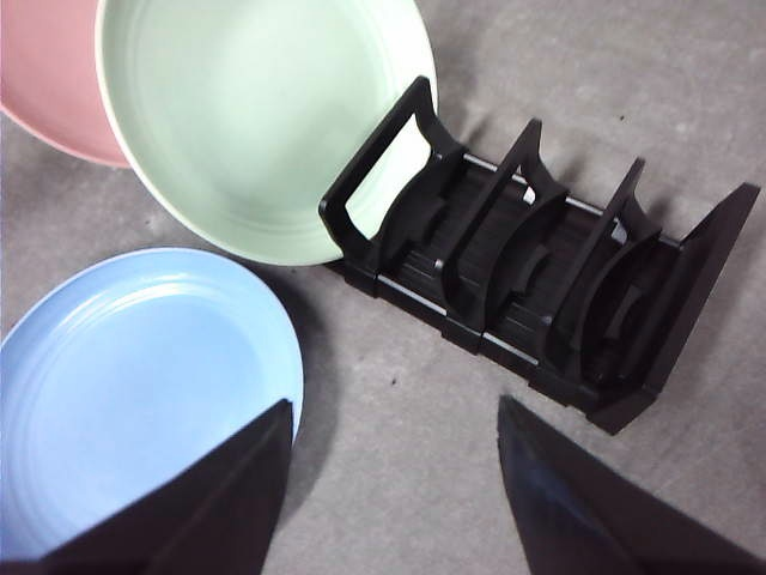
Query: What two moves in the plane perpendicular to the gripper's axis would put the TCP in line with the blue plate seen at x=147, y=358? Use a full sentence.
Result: To center the blue plate seen at x=147, y=358 on the tool axis, the gripper moves 15.0 centimetres to the left and 8.9 centimetres down.
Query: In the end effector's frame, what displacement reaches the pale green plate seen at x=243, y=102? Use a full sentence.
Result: Using the gripper's own axes, the move from the fingertips to the pale green plate seen at x=243, y=102 is 8.4 centimetres to the left, 5.8 centimetres up and 21.5 centimetres forward.
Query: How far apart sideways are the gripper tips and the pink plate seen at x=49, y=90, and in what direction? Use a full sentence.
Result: The off-center distance of the pink plate seen at x=49, y=90 from the gripper centerline is 21.1 centimetres to the left.
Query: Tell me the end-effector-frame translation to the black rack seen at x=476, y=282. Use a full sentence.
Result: In the gripper frame, the offset from the fingertips to the black rack seen at x=476, y=282 is 5.0 centimetres to the right, 4.3 centimetres down and 19.9 centimetres forward.
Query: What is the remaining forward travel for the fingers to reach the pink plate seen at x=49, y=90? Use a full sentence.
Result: In the pointing direction, the distance still to close between the jaws and the pink plate seen at x=49, y=90 is 24.9 centimetres.
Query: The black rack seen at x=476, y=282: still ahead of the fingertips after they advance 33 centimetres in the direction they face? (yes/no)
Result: No.
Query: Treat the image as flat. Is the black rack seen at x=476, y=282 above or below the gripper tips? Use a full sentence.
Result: The black rack seen at x=476, y=282 appears above the gripper tips in the image.
